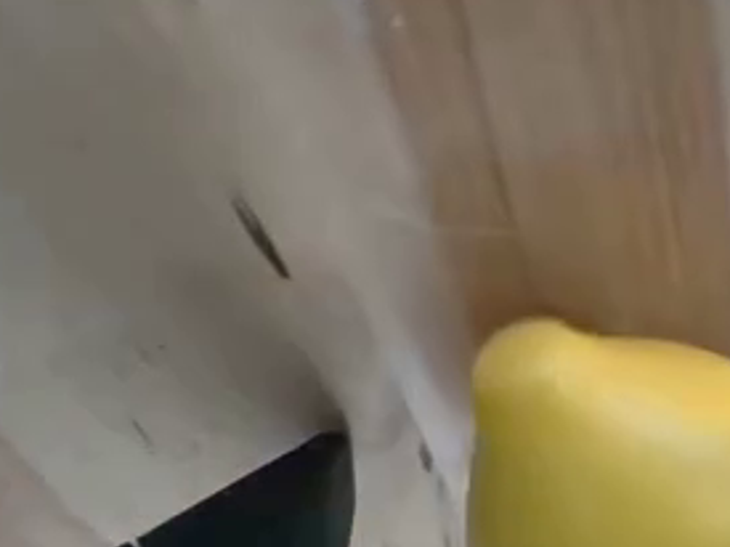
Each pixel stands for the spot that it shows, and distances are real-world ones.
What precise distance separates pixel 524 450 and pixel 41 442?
5.6cm

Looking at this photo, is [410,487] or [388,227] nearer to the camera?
[388,227]

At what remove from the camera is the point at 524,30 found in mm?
78

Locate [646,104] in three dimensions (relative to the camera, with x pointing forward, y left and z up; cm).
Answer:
(8.3, -2.8, 1.7)

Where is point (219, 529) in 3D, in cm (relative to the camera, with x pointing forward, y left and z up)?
(7.9, 1.3, -2.3)

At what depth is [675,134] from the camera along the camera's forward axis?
85 mm

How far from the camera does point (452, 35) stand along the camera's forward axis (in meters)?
0.079

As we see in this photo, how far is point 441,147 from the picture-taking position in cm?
8.5

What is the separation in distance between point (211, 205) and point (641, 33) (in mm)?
44

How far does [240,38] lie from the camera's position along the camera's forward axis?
3.08 inches

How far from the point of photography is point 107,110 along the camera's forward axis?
0.268ft

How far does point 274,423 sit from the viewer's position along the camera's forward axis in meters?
0.106

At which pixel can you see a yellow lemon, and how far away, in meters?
(664, 540), 0.080 meters

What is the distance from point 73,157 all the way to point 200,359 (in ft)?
0.086

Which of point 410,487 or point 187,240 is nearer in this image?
point 187,240

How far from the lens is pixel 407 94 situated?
0.268 ft

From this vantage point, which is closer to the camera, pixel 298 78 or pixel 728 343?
pixel 298 78

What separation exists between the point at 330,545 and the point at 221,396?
0.021 meters
